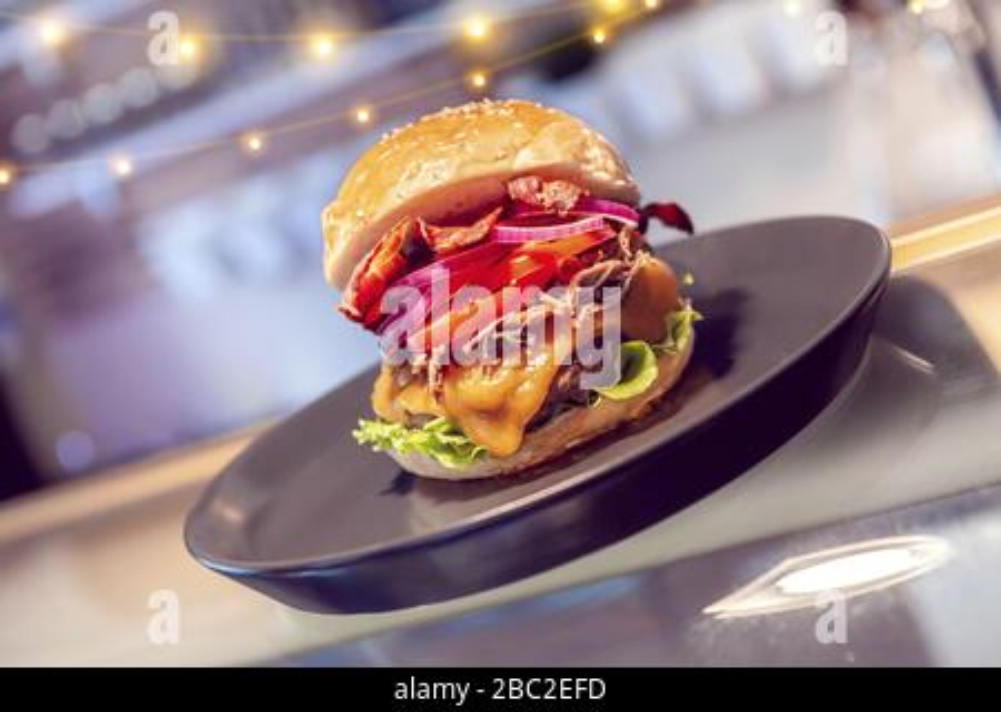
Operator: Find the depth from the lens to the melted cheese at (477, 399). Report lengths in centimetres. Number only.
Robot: 57.4
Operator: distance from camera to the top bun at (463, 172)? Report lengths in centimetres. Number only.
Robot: 58.5
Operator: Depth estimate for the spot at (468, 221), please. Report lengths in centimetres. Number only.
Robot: 59.8
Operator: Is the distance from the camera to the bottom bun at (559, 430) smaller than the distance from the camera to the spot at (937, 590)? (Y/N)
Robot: N
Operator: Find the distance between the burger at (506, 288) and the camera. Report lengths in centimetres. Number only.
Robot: 57.8
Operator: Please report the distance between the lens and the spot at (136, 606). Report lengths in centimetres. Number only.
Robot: 64.7
